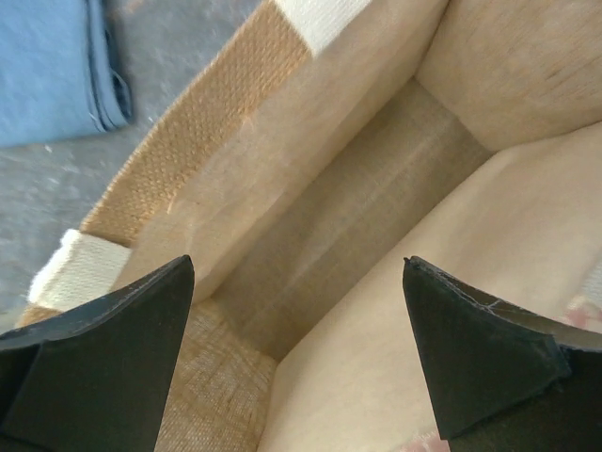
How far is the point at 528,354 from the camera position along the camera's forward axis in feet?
0.223

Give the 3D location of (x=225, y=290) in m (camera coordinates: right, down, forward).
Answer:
(-0.083, 0.069, 0.402)

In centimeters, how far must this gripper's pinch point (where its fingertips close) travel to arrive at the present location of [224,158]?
6.9

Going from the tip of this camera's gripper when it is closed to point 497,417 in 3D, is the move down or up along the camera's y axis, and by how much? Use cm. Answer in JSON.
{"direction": "down", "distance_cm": 2.5}

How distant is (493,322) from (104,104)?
420mm

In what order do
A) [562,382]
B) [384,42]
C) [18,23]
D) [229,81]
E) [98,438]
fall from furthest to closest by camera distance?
[18,23] > [384,42] > [229,81] > [98,438] > [562,382]

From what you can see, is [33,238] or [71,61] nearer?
[71,61]

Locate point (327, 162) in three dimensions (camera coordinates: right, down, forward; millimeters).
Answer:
(27, -64, 365)

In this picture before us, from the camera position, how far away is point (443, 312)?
10.8 centimetres

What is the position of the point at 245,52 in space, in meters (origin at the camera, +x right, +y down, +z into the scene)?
(-0.022, -0.070, 0.147)

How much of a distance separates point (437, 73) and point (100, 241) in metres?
0.301

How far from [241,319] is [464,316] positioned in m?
0.333

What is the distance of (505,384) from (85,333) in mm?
89

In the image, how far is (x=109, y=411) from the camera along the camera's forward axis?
0.279 feet

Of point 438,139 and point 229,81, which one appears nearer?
point 229,81

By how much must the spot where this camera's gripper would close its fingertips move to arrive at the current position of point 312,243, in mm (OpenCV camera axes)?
(14, 0, 237)

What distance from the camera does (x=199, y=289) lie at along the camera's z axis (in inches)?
13.13

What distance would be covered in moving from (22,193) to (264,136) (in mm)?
397

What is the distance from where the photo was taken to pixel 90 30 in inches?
14.93

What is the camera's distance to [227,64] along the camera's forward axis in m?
0.146

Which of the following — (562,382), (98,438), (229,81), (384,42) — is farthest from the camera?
(384,42)

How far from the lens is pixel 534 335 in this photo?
7.3cm

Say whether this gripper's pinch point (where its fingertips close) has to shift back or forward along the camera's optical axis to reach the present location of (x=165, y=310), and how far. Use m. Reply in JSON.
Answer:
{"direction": "back", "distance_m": 0.030}

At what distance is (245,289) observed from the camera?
0.398m

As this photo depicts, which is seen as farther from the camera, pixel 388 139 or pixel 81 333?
pixel 388 139

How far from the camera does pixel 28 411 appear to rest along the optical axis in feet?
0.204
